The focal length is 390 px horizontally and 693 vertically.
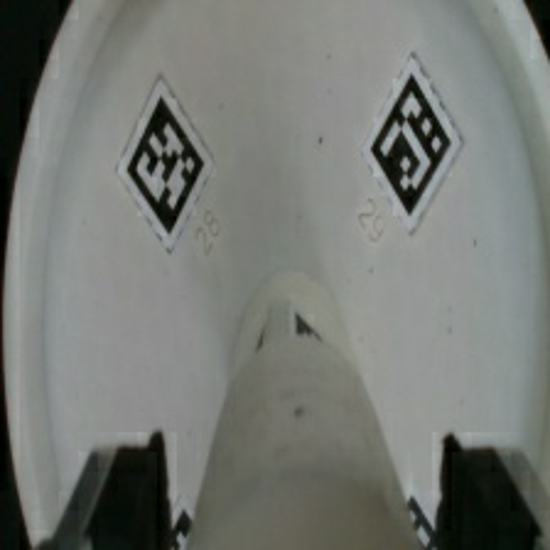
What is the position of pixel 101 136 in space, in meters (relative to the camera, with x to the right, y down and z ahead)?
(-0.064, -0.027, 0.140)

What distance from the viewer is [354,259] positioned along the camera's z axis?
0.468ft

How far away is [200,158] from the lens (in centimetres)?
14.1

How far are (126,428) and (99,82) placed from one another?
73 mm

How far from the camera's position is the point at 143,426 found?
0.492 ft

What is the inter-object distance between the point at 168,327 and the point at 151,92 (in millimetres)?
49

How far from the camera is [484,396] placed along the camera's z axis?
5.75 inches

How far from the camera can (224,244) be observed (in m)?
0.143

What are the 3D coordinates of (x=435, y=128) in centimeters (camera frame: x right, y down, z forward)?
(5.6, -2.8, 13.8)

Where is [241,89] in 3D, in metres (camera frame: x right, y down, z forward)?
(-0.013, -0.036, 0.138)

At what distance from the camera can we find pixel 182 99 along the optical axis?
139mm

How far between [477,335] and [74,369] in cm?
15.1

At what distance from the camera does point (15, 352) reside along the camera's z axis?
135mm

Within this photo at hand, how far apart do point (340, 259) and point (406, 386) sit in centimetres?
3.7

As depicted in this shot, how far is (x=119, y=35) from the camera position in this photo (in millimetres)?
135

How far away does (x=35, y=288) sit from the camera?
139mm

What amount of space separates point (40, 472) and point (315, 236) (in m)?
0.112

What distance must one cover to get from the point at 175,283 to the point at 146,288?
0.011 meters
